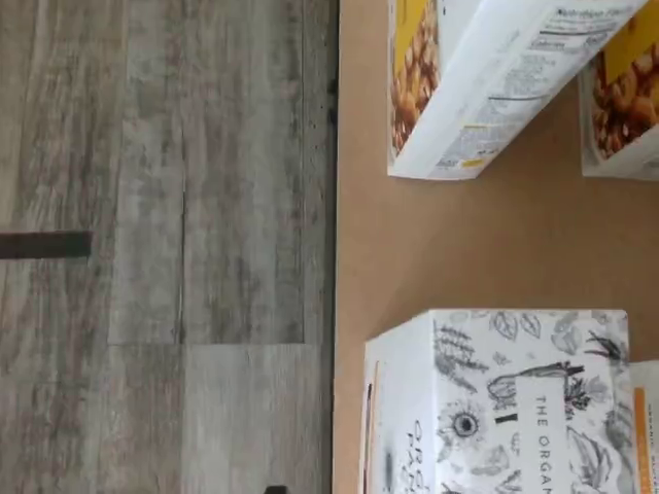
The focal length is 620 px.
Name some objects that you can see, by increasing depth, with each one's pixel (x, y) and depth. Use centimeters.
- white and orange box: [469, 401]; 19.0 cm
- white and orange box: [464, 77]; 26.2 cm
- white and orange box: [619, 90]; 35.8 cm

